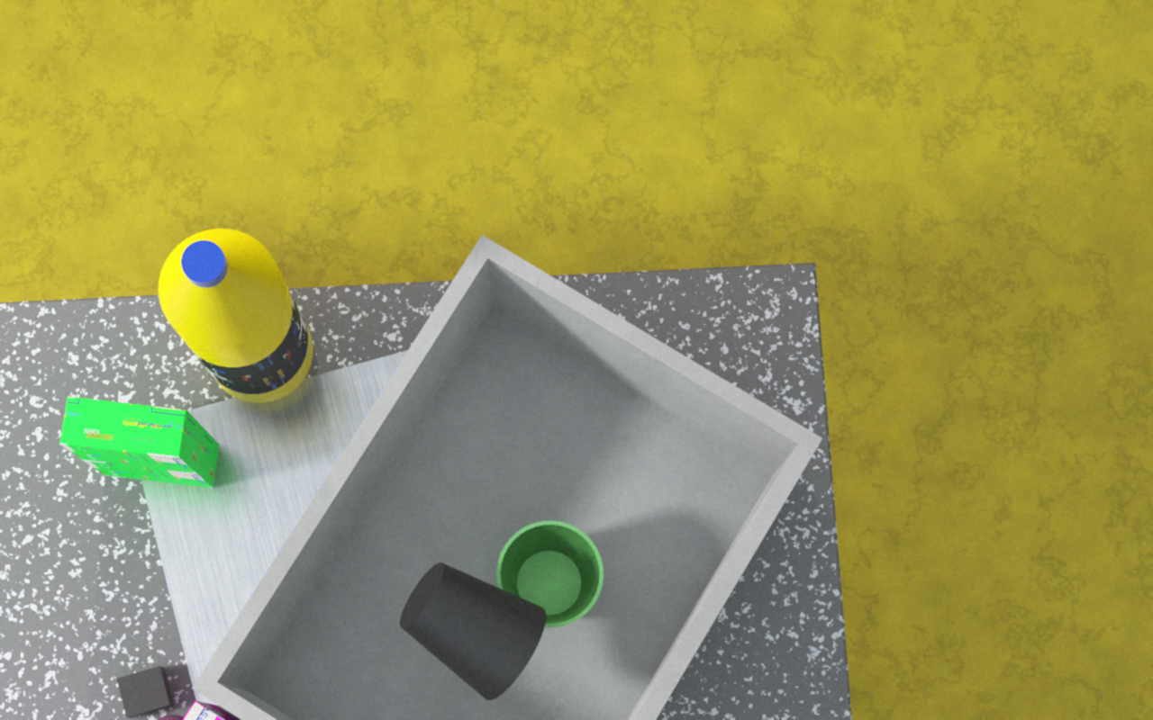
[request] Please tell me the depth of the bottle located at <236, 314> as seen from the camera. No need to be exact.
[reply] 1.5 m
[request] Next: the surface at <871, 44> or the cup located at <474, 627>, which is closer to the camera?
[reply] the cup located at <474, 627>
[request] Check whether the distance from the camera to the box located at <140, 442> is below 2.3 m. (yes/no)
[reply] yes
[request] Estimate the camera's range to the block located at <145, 692>. No need to be exact.
[reply] 1.7 m
[request] Distance of the surface at <366, 229> from the lens? No need to be exact.
[reply] 2.6 m
[request] If I drew a straight line from the bottle located at <236, 314> to the block located at <145, 692>, how long would it be? No need to be exact.
[reply] 0.4 m
[request] So how far is the box located at <140, 442> from the cup located at <474, 627>? No need to be exact.
[reply] 0.3 m
[request] please estimate depth for the surface at <86, 455>
No need to be exact.
[reply] 1.6 m
